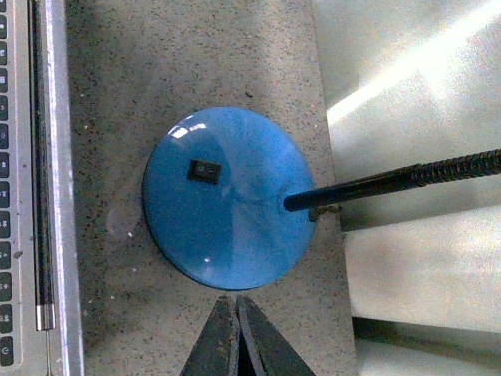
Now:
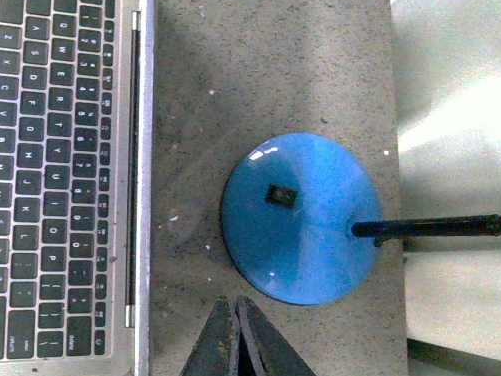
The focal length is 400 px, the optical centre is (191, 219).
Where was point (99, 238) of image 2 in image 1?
[0, 231]
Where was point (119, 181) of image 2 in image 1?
[21, 166]
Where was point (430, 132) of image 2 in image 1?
[356, 100]
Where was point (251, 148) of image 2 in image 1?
[172, 125]
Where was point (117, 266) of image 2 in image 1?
[23, 262]
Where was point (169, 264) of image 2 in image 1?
[87, 256]
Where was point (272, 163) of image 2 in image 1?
[195, 139]
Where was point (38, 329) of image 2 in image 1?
out of view
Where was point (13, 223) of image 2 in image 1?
out of view
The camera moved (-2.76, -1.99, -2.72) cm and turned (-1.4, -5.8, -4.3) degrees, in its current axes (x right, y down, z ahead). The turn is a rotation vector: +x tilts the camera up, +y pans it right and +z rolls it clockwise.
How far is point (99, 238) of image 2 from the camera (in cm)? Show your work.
In image 1: (0, 231)
Lens distortion: small
Without the rotation = (0, 231) rotated by (1.4, 5.8, 4.3) degrees = (48, 209)
Parallax in x = 48 - 99 = -51 px
Pixels from centre = 48 - 191 = -143 px
Depth = (focal length * move right - pixels from centre * move ahead) / parallax = (400 * (-2.76) - (-143) * (-2.72)) / (-51) = (-1104 - 388.96) / (-51) = -1492.96 / (-51) = 29.3 cm
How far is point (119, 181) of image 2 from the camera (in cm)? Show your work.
In image 1: (21, 166)
Lens distortion: small
Without the rotation = (21, 166) rotated by (1.4, 5.8, 4.3) degrees = (71, 147)
Parallax in x = 71 - 119 = -48 px
Pixels from centre = 71 - 191 = -120 px
Depth = (focal length * move right - pixels from centre * move ahead) / parallax = (400 * (-2.76) - (-120) * (-2.72)) / (-48) = (-1104 - 326.4) / (-48) = -1430.4 / (-48) = 29.8 cm
